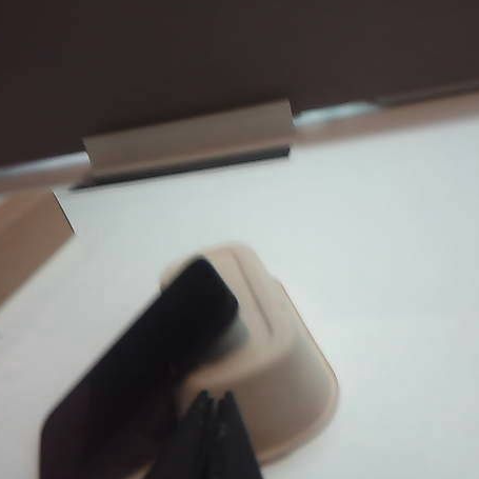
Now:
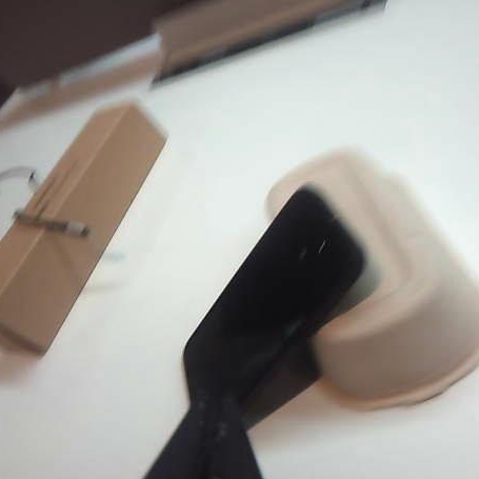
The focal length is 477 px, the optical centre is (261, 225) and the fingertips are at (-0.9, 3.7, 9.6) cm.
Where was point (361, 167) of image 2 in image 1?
[248, 257]
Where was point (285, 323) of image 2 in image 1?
[155, 373]
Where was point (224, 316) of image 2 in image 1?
[97, 379]
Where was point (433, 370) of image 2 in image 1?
[281, 431]
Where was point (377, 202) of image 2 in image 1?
[256, 282]
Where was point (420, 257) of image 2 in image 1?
[284, 323]
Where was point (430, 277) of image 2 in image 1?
[289, 335]
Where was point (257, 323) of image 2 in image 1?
[128, 379]
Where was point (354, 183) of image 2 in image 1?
[239, 269]
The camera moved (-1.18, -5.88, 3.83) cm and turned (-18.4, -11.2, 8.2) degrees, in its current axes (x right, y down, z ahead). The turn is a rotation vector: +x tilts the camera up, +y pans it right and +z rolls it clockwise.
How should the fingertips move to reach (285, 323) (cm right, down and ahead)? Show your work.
Same point in image 1: (155, 373)
Lens distortion: small
With the camera's turn undone = (155, 373) rotated by (18.4, 11.2, -8.2) degrees = (263, 220)
Parallax in y = 220 - 323 = -103 px
Pixels from centre = 220 - 225 = -5 px
Depth = (focal length * move down - pixels from centre * move ahead) / parallax = (477 * (-5.88) - (-5) * 3.83) / (-103) = (-2804.76 - (-19.15)) / (-103) = -2785.61 / (-103) = 27.0 cm
Right of the camera = (x - centre x) * depth / focal length = (285 - 261) * 27.0 / 477 = 1.4 cm
Down from the camera = (y - centre y) * depth / focal length = (323 - 225) * 27.0 / 477 = 5.5 cm
From the fingertips = (right, down, depth) - fingertips = (1.4, 5.5, 27.0) - (-0.9, 3.7, 9.6) = (2.3, 1.8, 17.4) cm
Would closing now pinch that exact spot? no
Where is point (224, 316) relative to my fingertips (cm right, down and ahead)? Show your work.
Same point in image 1: (97, 379)
Lens distortion: small
With the camera's turn undone = (97, 379) rotated by (18.4, 11.2, -8.2) degrees = (213, 231)
Parallax in y = 231 - 316 = -85 px
Pixels from centre = 231 - 225 = 6 px
Depth = (focal length * move down - pixels from centre * move ahead) / parallax = (477 * (-5.88) - 6 * 3.83) / (-85) = (-2804.76 - 22.98) / (-85) = -2827.74 / (-85) = 33.3 cm
Right of the camera = (x - centre x) * depth / focal length = (224 - 261) * 33.3 / 477 = -2.6 cm
Down from the camera = (y - centre y) * depth / focal length = (316 - 225) * 33.3 / 477 = 6.4 cm
From the fingertips = (right, down, depth) - fingertips = (-2.6, 6.4, 33.3) - (-0.9, 3.7, 9.6) = (-1.7, 2.7, 23.7) cm
Would closing now pinch that exact spot? no
